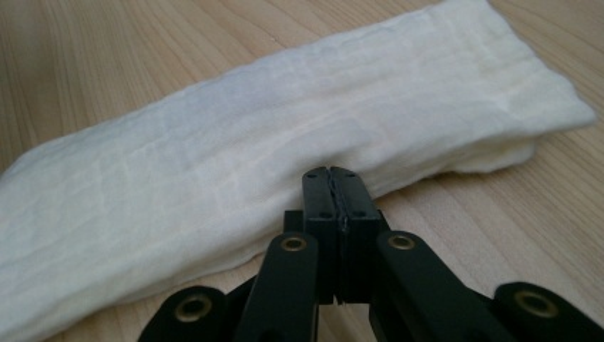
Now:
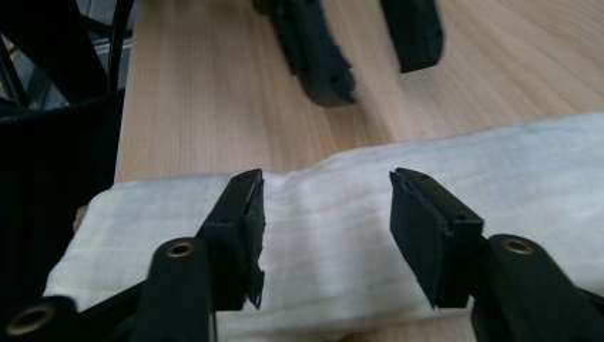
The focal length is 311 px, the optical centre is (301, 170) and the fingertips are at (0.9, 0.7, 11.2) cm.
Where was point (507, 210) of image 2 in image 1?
[182, 173]
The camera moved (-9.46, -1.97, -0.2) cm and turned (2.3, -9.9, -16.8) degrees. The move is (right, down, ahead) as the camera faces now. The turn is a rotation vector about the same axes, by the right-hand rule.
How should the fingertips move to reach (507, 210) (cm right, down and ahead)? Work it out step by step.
Same point in image 1: (182, 173)
Lens distortion: small
With the camera's turn undone = (182, 173) rotated by (-2.3, 9.9, 16.8) degrees = (242, 160)
Parallax in x = 242 - 507 = -265 px
Pixels from centre = 242 - 301 = -59 px
Depth = (focal length * move right - pixels from centre * move ahead) / parallax = (311 * (-9.46) - (-59) * (-0.2)) / (-265) = (-2942.06 - 11.8) / (-265) = -2953.86 / (-265) = 11.1 cm
Right of the camera = (x - centre x) * depth / focal length = (507 - 301) * 11.1 / 311 = 7.4 cm
Down from the camera = (y - centre y) * depth / focal length = (210 - 170) * 11.1 / 311 = 1.4 cm
Offset = (right, down, depth) - fingertips = (7.4, 1.4, 11.1) - (0.9, 0.7, 11.2) = (6.5, 0.7, -0.1) cm
Between the fingers? no
